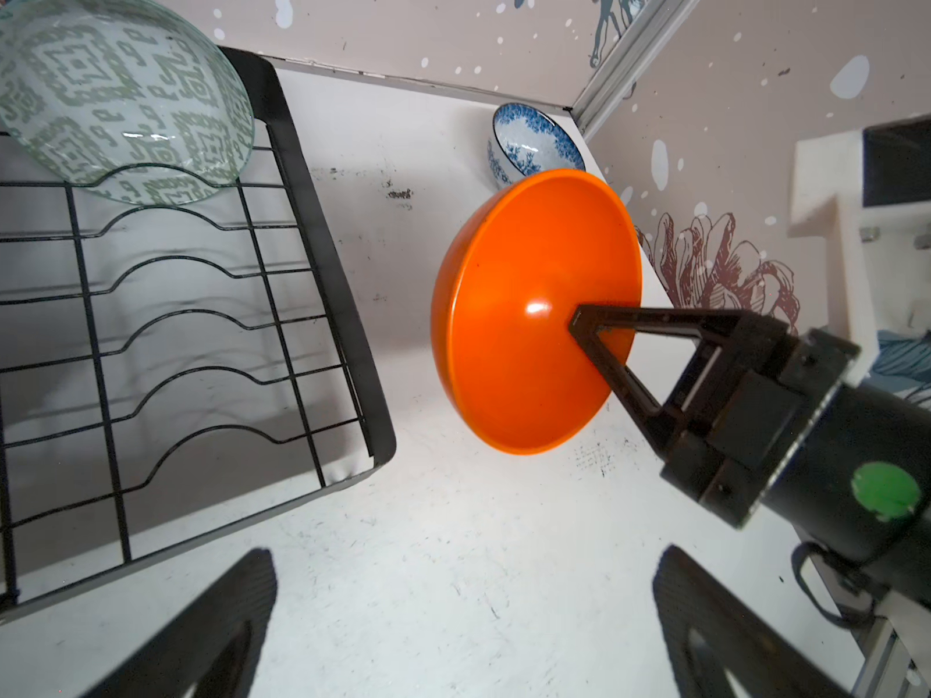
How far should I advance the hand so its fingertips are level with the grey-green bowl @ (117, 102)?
That'd be 22.9 centimetres.
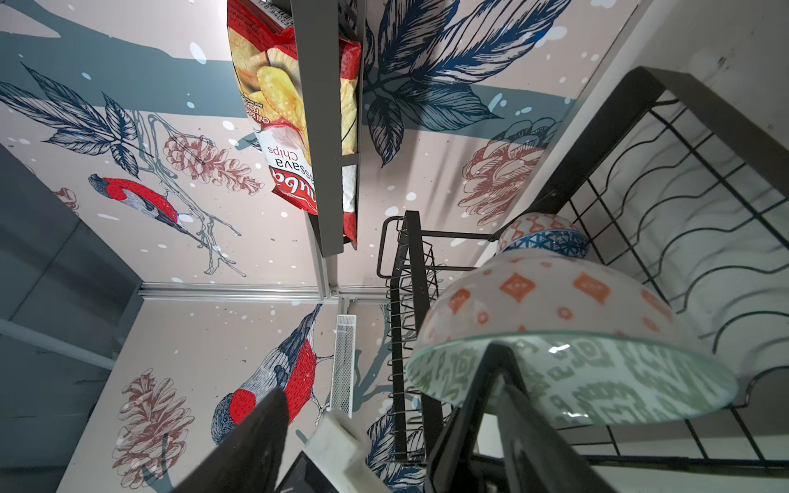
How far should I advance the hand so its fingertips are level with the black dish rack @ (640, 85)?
That'd be 24.0 centimetres.
